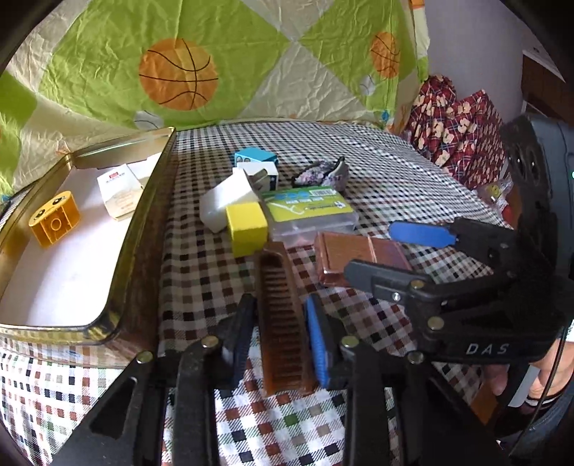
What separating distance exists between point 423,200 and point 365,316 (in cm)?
23.8

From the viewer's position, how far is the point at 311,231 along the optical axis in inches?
6.45

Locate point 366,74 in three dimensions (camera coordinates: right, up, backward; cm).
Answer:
(23.6, 46.7, -43.0)

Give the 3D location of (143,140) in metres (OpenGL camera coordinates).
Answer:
(-0.192, 0.146, -0.238)

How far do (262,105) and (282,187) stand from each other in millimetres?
297

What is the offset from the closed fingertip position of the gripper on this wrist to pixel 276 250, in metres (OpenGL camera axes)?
(-0.002, 0.031, -0.013)

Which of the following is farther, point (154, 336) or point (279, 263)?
point (279, 263)

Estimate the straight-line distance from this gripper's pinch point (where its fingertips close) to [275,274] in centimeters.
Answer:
1.7

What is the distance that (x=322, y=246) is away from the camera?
0.15 meters

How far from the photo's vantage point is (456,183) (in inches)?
14.68

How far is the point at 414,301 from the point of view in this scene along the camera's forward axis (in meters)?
0.09

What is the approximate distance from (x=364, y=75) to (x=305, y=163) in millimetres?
418

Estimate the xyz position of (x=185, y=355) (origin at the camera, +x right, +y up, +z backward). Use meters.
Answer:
(-0.035, -0.041, -0.069)

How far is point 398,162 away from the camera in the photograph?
382 millimetres

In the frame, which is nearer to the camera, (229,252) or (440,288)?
(440,288)

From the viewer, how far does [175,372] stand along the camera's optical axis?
0.07 meters

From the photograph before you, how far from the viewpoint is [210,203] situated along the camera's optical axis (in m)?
0.17

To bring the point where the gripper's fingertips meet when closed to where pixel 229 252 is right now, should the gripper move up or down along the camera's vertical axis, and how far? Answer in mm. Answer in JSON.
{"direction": "up", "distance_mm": 29}

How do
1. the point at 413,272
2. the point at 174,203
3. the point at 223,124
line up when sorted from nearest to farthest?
the point at 413,272, the point at 174,203, the point at 223,124

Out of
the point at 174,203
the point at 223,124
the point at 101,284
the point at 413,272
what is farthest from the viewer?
the point at 223,124

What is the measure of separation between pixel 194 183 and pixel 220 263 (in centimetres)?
12.7

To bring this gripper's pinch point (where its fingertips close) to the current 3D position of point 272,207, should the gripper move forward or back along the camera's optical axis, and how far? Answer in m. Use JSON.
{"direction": "forward", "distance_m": 0.036}

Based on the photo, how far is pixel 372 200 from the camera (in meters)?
0.24

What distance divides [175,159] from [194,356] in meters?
0.25

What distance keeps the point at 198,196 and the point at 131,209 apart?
72 mm

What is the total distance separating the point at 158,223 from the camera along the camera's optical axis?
0.501 ft

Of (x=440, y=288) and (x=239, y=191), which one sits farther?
(x=239, y=191)
